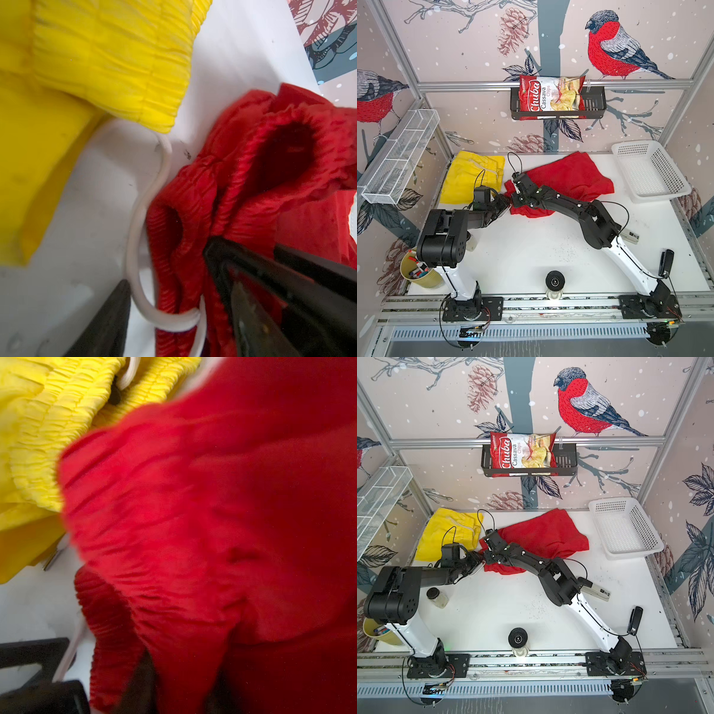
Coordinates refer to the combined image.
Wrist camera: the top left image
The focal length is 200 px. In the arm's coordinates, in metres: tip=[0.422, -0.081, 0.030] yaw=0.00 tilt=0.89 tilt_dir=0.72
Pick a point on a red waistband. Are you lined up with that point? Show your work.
Red waistband: at (173, 278)
Spot straight below the gripper: (158, 280)
Error right in the picture ≈ 0.007 m
Error up in the picture ≈ 0.000 m
Picture right, in the arm's axes = (cos(yaw), sin(yaw)) = (cos(0.00), sin(0.00)) = (1.000, 0.000)
Picture up, in the arm's axes = (-sin(yaw), cos(yaw)) = (0.000, 1.000)
Move = error right × picture right + error up × picture up = 0.007 × (1.000, 0.000) + 0.000 × (0.000, 1.000) = (0.007, 0.000) m
Target = tip + move = (0.422, -0.081) + (0.007, 0.000) = (0.429, -0.081) m
Length of the move = √(0.007² + 0.000²) = 0.007 m
Lined up (within 0.02 m)? 0.007 < 0.02, so yes
